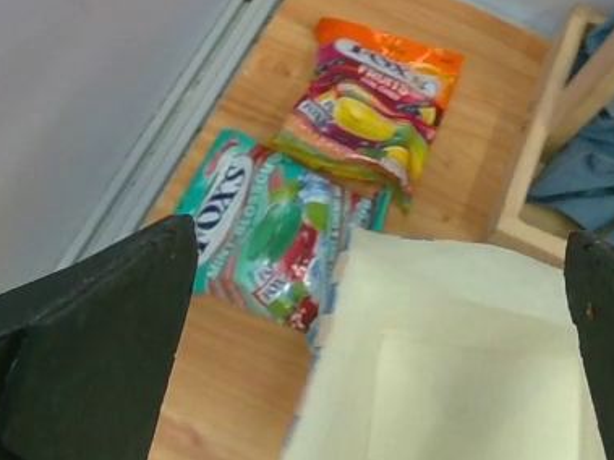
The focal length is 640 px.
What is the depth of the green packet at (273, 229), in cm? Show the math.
Actual size ≈ 11.5 cm
Edge pixels: (236, 305), (304, 166)
Size in pixels = √((304 - 236)² + (305 - 166)²) = 155 px
Depth = focal length · actual size / size in pixels = 640 · 11.5 / 155 = 47.5 cm
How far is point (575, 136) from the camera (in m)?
0.50
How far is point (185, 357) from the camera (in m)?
0.46
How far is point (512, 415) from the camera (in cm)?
47.7
